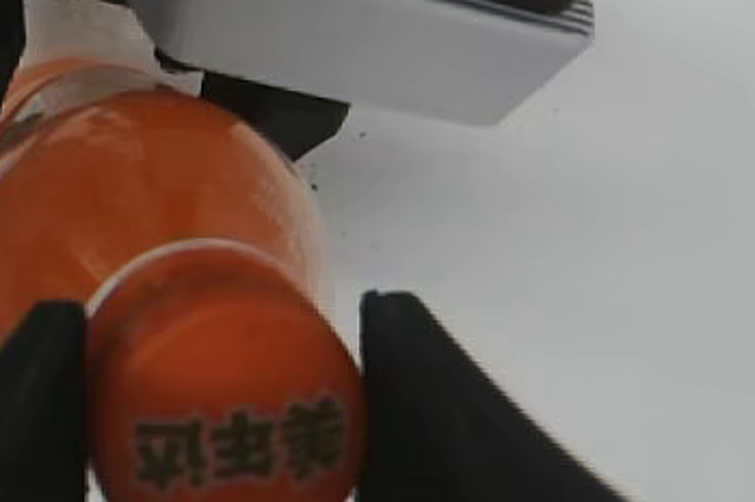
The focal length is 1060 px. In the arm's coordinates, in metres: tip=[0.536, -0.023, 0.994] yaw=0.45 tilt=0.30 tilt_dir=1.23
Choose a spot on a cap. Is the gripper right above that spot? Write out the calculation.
Cap: pixel (221, 444)
Going straight down, the gripper lands at: (226, 378)
Error right in the image ~ -0.001 m
Error up in the image ~ -0.006 m
Image right, in the arm's axes = (cos(yaw), sin(yaw)) = (cos(0.45), sin(0.45)) = (0.900, 0.435)
Image up, in the arm's axes = (-sin(yaw), cos(yaw)) = (-0.435, 0.900)
Move = error right * image right + error up * image up = -0.001 * (0.900, 0.435) + (-0.006) * (-0.435, 0.900) = (0.002, -0.006) m
New position = tip + move = (0.536, -0.023) + (0.002, -0.006) = (0.538, -0.029) m
Distance to move = sqrt(0.002**2 + (-0.006)**2) = 0.006 m
Lined up (within 0.02 m)? 0.006 < 0.02, so yes
